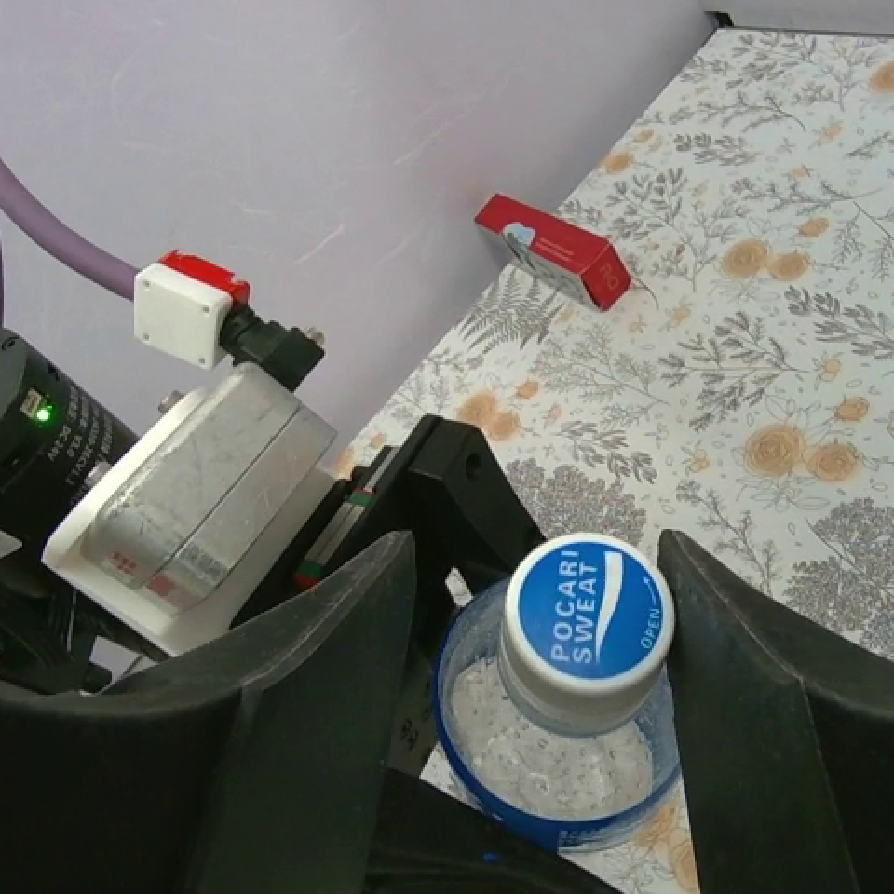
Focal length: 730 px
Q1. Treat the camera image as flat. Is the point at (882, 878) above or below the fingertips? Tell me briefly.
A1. In the camera image, the point at (882, 878) is below the fingertips.

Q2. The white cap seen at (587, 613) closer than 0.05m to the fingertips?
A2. Yes.

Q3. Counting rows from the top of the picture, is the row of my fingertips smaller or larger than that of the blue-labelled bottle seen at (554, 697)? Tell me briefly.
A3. The row number is smaller for the fingertips.

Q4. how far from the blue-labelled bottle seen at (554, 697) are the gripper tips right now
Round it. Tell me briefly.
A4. From the end effector fingertips to the blue-labelled bottle seen at (554, 697) it is 0.04m.

